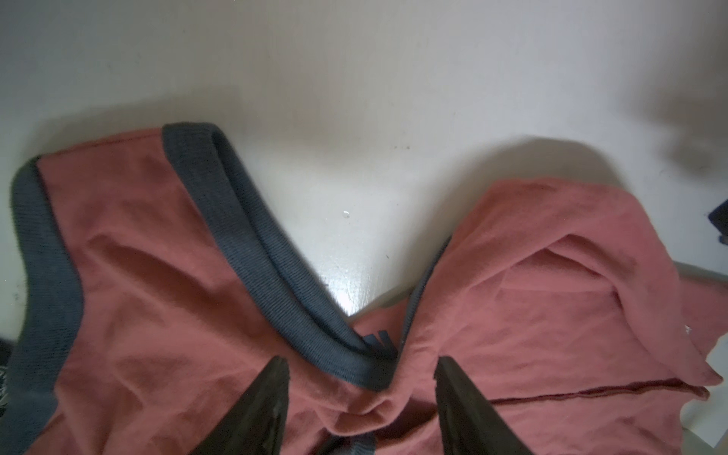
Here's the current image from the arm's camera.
Find the depth of the point at (169, 180). [cm]

10.4 cm

I'd like the distance from the camera to the point at (611, 255). [cm]

18.2 cm

Taking depth into account, what's the distance between the point at (586, 384) and the point at (141, 81) (cm)?

38.7 cm

Quick one: depth of the point at (215, 228) (cm)?

11.3 cm

